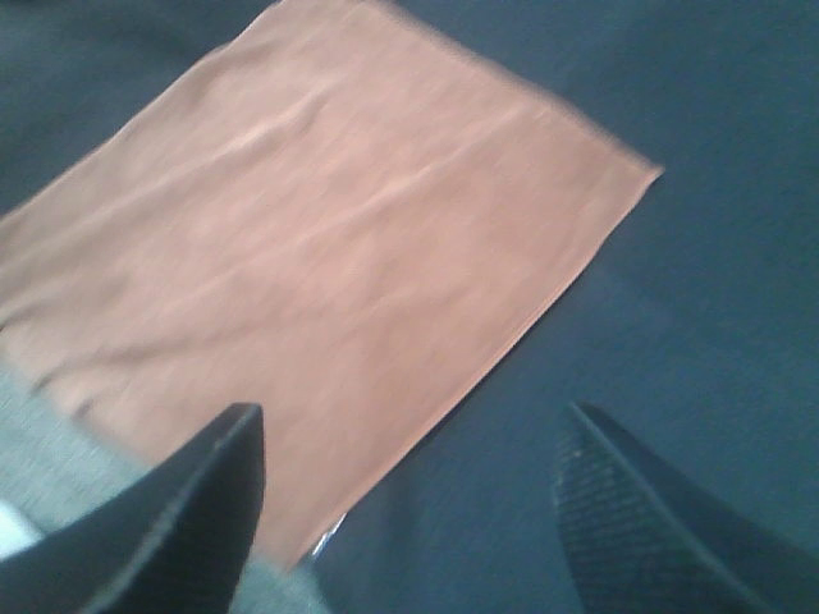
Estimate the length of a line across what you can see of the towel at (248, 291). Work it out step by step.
True size ≈ 32.9 cm
Edge pixels: (110, 440), (470, 54)
Size in pixels = √((470 − 110)² + (440 − 54)²) = 528 px
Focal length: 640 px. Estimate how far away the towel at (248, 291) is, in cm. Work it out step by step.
Distance = focal length × true size / size in pixels = 640 × 32.9 / 528 = 39.9 cm
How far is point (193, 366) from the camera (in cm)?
34.8
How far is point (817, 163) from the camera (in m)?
0.420
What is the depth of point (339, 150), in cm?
40.9
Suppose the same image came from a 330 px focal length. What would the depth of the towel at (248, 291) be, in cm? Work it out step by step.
Distance = focal length × true size / size in pixels = 330 × 32.9 / 528 = 20.6 cm
